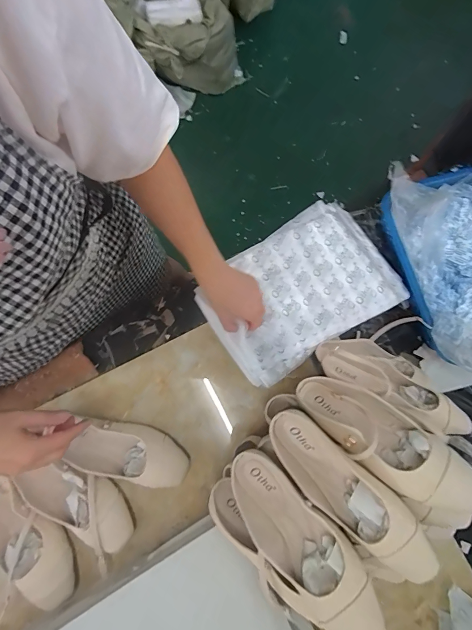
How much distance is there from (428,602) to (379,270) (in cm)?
50.9

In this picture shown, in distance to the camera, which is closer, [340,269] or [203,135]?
[340,269]

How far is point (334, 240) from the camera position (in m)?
0.588

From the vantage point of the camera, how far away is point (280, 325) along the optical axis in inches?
22.75

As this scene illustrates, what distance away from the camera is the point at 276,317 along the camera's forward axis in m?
0.587

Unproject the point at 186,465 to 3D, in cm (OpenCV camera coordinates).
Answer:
(-7.8, 23.3, 56.1)

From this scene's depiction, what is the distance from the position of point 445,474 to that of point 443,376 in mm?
251

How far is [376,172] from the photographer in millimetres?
1441

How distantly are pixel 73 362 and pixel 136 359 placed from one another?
0.110m

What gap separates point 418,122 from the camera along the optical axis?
150.4cm

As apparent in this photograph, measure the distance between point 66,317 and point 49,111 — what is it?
326 mm

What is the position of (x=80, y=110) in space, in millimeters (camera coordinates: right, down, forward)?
(-106, -141, 217)

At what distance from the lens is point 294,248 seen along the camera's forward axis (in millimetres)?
593

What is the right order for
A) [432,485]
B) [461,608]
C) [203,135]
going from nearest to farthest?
[432,485], [461,608], [203,135]

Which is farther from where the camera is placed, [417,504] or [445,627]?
[445,627]

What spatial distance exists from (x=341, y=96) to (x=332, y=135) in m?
0.235

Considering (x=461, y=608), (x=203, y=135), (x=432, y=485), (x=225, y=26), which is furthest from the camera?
(x=203, y=135)

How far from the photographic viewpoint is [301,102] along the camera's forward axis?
157.2 cm

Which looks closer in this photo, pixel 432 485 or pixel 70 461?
pixel 432 485

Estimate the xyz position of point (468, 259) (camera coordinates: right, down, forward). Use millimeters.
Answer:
(421, -103, 595)

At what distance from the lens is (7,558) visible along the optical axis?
0.533m

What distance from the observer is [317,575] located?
418mm

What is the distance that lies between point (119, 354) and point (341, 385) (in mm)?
422
